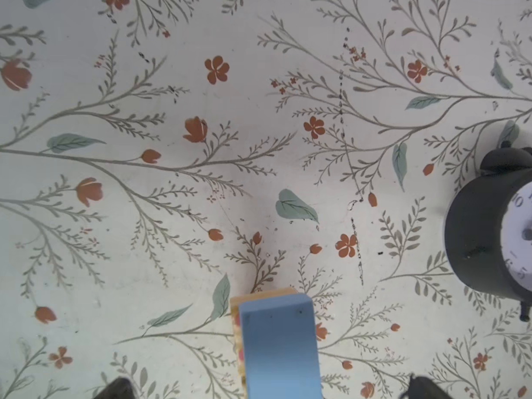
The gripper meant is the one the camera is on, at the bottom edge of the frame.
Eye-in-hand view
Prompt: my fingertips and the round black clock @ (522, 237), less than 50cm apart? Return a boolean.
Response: True

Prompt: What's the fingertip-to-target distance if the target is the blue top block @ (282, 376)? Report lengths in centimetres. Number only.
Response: 1.5

